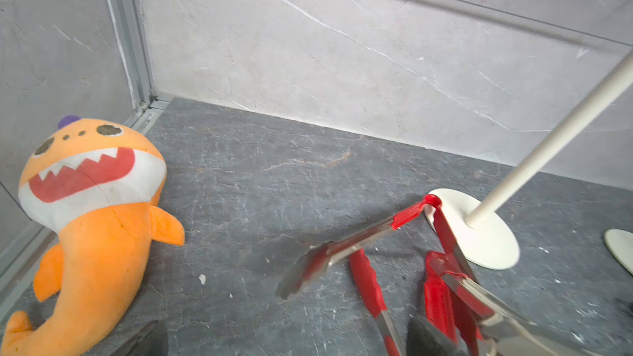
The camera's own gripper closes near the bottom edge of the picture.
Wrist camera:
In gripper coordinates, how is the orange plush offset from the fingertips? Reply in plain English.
Head 16.5 cm to the left, 0.4 cm up and 13.1 cm forward.

